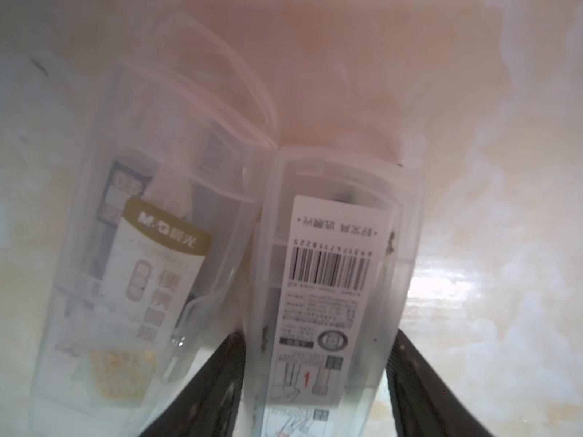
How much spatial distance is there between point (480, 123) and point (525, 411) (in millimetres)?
122

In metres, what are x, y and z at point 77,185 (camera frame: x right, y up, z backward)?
(-0.066, 0.010, -0.082)

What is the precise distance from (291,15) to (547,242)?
0.342 ft

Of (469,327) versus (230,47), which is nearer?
(230,47)

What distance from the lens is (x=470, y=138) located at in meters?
0.067

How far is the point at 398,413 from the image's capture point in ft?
0.276

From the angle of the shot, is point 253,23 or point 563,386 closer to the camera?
point 253,23

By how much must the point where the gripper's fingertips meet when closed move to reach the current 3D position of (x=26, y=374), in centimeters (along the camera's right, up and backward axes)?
(-11.6, -1.3, -1.5)

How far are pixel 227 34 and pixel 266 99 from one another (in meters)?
0.018

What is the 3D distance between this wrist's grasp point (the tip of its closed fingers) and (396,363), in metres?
0.032

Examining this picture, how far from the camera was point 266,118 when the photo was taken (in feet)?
0.226

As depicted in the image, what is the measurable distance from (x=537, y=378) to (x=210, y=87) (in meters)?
0.159

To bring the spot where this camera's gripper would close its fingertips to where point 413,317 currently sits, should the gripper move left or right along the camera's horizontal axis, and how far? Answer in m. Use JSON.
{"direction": "right", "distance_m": 0.038}

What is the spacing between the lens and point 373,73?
6.4 cm

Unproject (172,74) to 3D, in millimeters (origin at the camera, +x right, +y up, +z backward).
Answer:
(-32, 37, -68)

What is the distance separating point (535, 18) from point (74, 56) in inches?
4.79

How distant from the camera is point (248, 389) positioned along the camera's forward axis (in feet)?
0.286

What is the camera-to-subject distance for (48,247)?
0.296 feet

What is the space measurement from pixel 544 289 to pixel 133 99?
147 millimetres

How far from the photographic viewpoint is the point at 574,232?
0.074 m

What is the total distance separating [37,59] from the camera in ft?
0.230

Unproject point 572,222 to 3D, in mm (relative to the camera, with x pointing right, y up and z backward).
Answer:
(92, -1, -73)

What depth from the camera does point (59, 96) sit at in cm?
7.3

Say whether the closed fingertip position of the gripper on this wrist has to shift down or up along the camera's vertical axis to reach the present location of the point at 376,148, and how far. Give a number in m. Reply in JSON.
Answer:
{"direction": "up", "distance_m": 0.066}

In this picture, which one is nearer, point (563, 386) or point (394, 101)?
point (394, 101)
